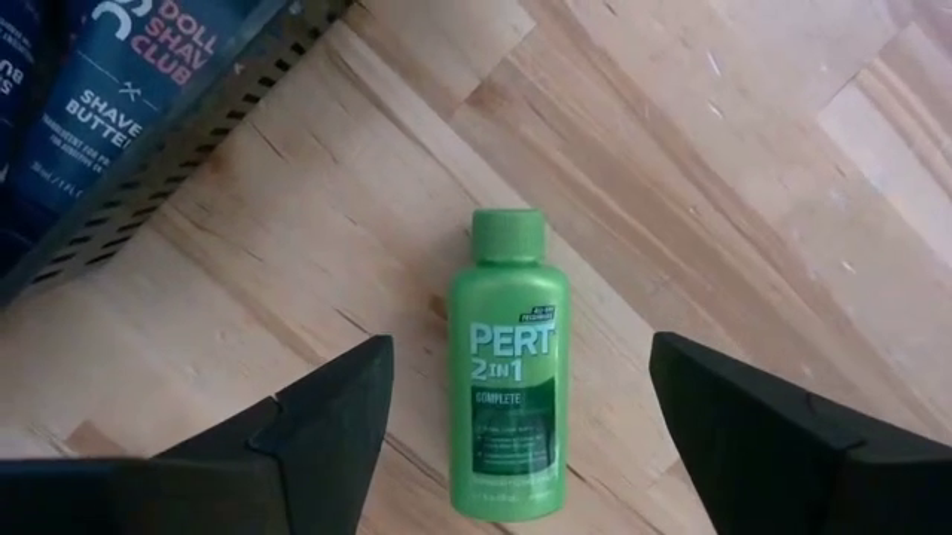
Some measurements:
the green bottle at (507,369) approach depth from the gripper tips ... 2.8 cm
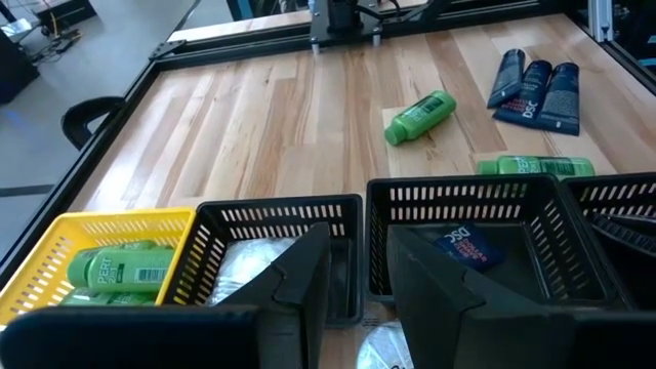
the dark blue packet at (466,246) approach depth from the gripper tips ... 15.4 cm
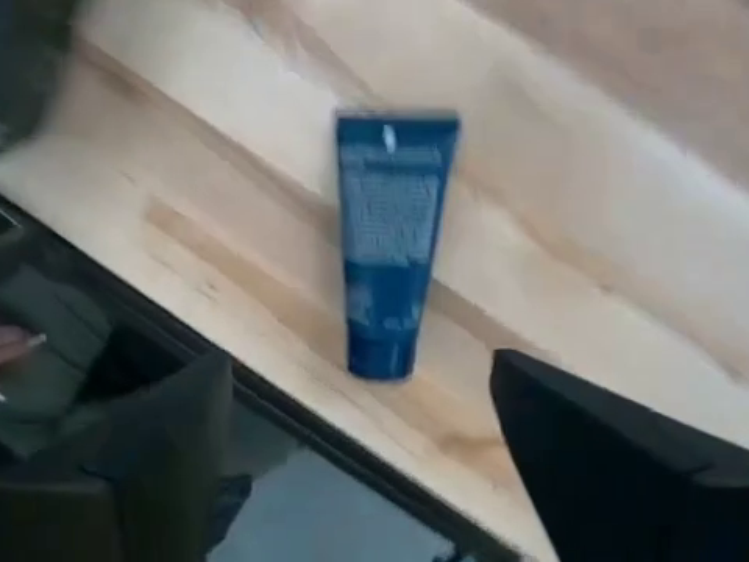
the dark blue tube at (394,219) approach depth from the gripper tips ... 9.1 cm
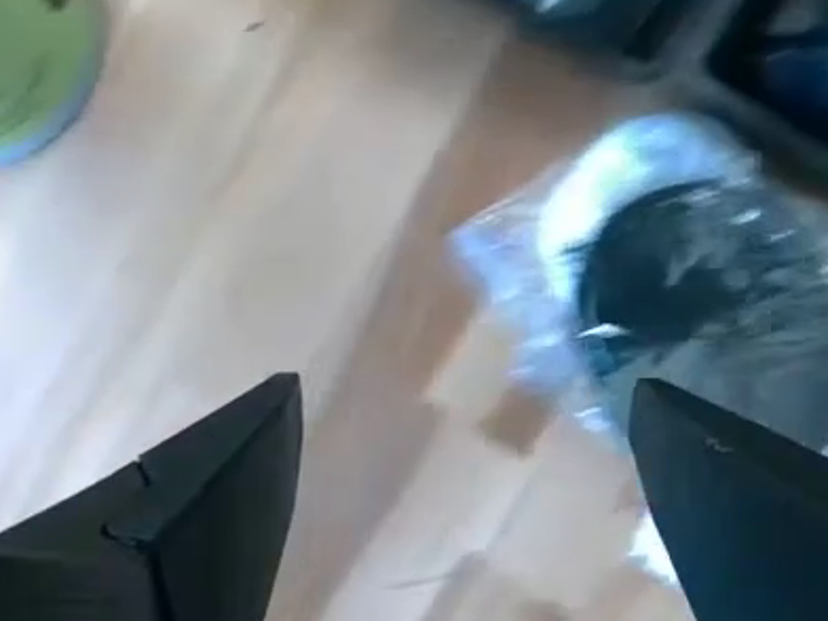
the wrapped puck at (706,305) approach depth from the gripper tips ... 11.0 cm
